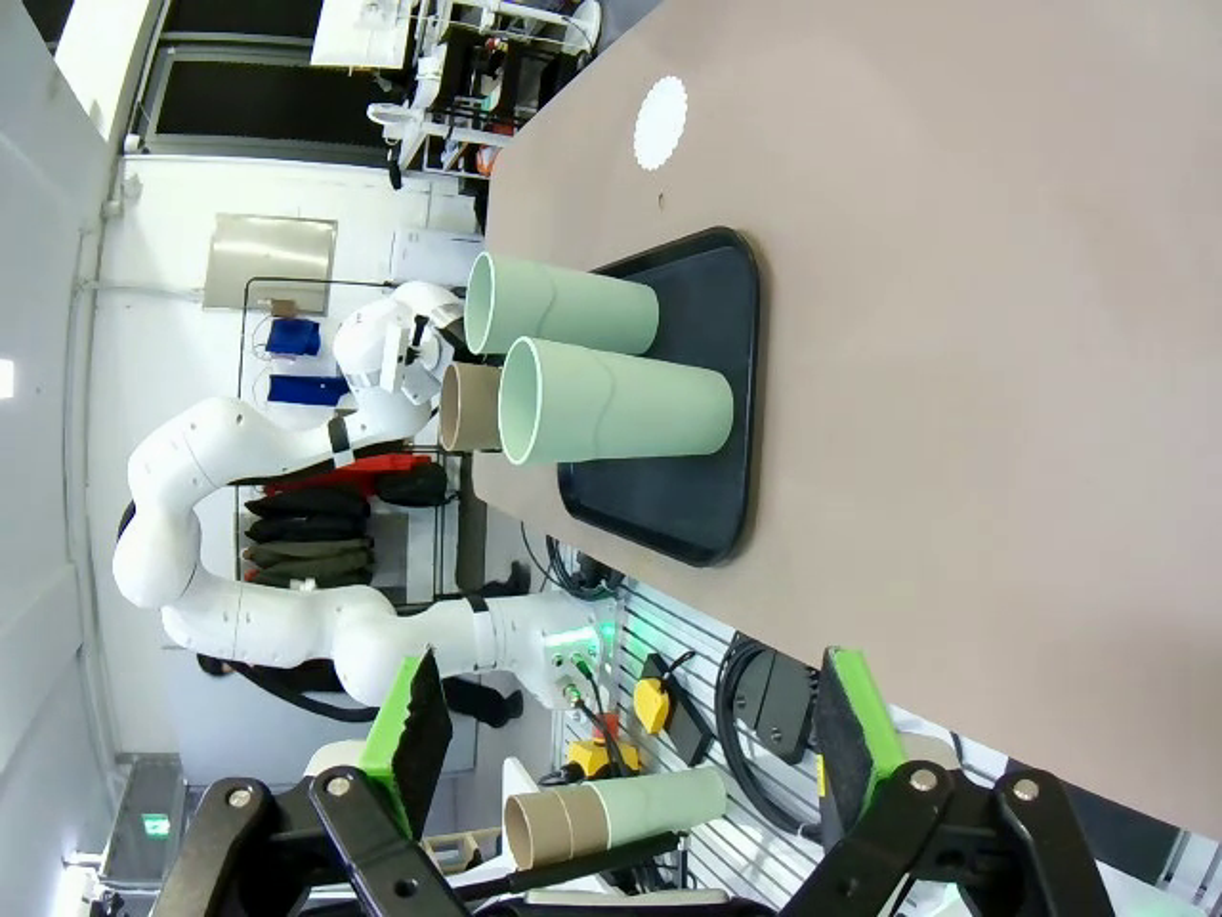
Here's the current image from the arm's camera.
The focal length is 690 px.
Operator: If a radar at the camera scanned the scene, which of the cardboard tube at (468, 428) or the green cup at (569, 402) would give the longer echo delay?
Robot: the cardboard tube
Operator: If someone denied that the green cup is nearer the camera than the cardboard tube, would they be right or wrong?
Robot: wrong
